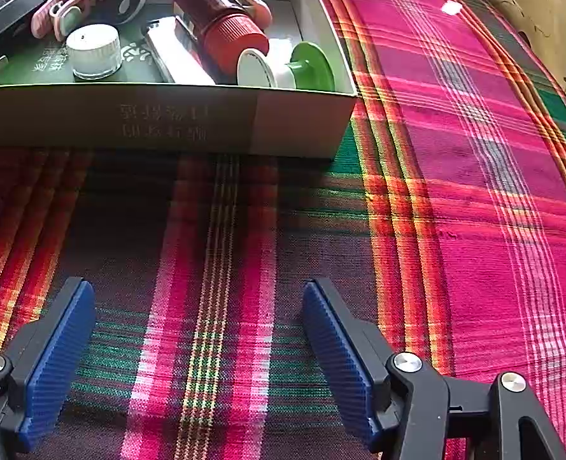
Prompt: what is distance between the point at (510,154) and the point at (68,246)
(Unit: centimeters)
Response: 22.1 centimeters

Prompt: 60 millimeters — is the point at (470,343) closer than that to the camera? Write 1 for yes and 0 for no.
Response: 0

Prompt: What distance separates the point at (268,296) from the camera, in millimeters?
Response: 128 millimeters

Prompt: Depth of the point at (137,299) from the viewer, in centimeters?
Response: 11.9 centimeters

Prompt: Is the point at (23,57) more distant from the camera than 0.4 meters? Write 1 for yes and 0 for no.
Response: 0

